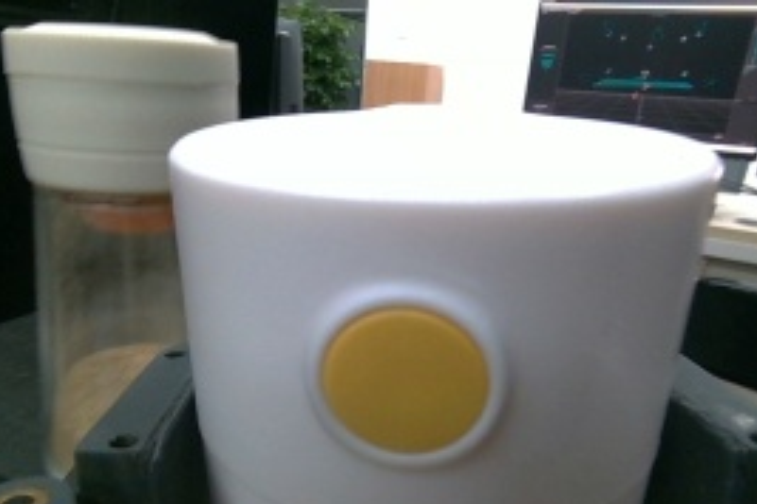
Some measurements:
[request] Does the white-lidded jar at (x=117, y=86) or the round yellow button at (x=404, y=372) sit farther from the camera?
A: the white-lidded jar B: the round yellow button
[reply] A: the white-lidded jar
